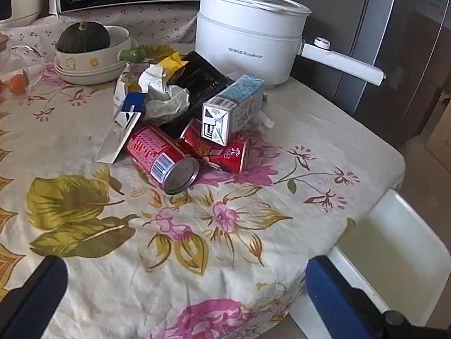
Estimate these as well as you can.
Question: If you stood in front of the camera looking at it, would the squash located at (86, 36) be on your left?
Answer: no

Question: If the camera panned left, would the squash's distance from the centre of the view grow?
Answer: no

